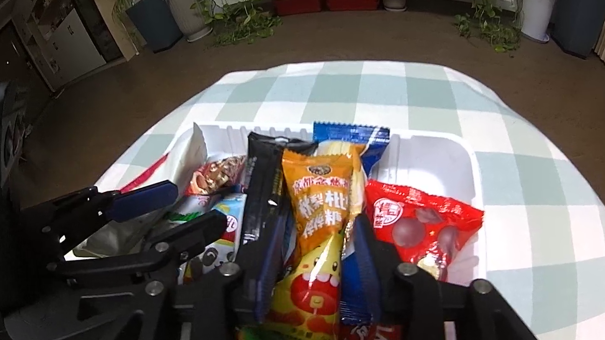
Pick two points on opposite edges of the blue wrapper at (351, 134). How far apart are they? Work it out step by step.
Physical span ≈ 4.2 cm
Edge pixels: (331, 122), (382, 154)
Span in pixels = √((382 - 331)² + (154 - 122)²) = 60 px
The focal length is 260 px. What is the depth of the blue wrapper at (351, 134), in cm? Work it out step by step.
Depth = focal length · physical span / span in pixels = 260 · 4.2 / 60 = 18.2 cm
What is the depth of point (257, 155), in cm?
16.3
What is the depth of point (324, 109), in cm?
26.1
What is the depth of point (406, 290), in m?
0.067
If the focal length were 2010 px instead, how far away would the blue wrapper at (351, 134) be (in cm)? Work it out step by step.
Depth = focal length · physical span / span in pixels = 2010 · 4.2 / 60 = 140.7 cm
